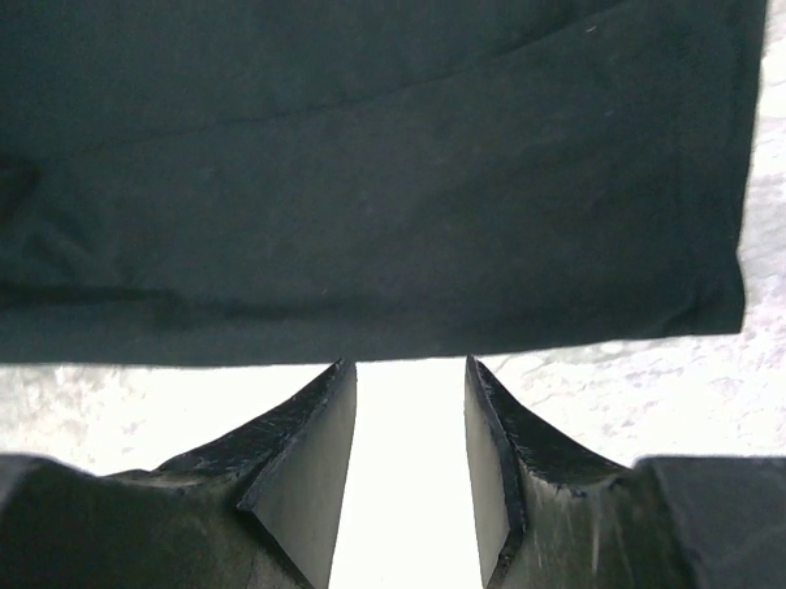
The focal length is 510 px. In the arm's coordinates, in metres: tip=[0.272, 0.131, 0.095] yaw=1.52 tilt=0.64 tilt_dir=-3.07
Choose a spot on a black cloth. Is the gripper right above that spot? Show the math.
Black cloth: pixel (243, 181)
Spot straight below the gripper: (434, 305)
Gap right in the picture ≈ -0.083 m
Gap up in the picture ≈ 0.055 m
Picture right, in the arm's axes = (cos(yaw), sin(yaw)) = (cos(1.52), sin(1.52)) = (0.051, 0.999)
Picture up, in the arm's axes = (-sin(yaw), cos(yaw)) = (-0.999, 0.051)
Move = gap right · picture right + gap up · picture up = -0.083 · (0.051, 0.999) + 0.055 · (-0.999, 0.051) = (-0.059, -0.080) m
Target = tip + move = (0.272, 0.131) + (-0.059, -0.080) = (0.213, 0.051) m
Distance to move = √((-0.059)² + (-0.080)²) = 0.099 m
Lined up (within 0.02 m)? 0.099 ≥ 0.02, so no
